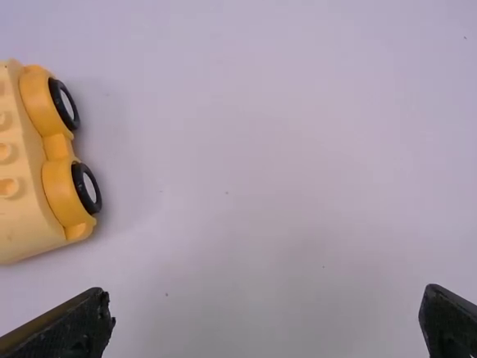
Tell me if the tool tip is pointed at the dark-rimmed wheel at x=88, y=191 with no more than 4 cm of miss.
No
Tell me if the tool tip is pointed at the yellow car at x=50, y=192 with no more than 4 cm of miss.
No
What's the approach-axis offset to the dark-rimmed wheel at x=88, y=191 from the fingertips? Give it in centimetres. No need to be exact.
Approx. 6 cm
